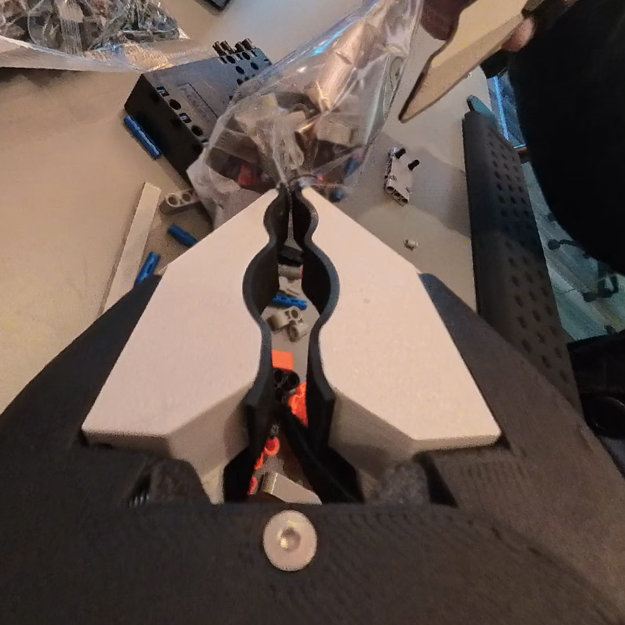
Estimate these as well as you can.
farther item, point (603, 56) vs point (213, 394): point (603, 56)
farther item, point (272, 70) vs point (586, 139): point (586, 139)
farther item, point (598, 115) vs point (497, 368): point (598, 115)
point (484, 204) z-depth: 42 cm
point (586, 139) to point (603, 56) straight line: 7 cm
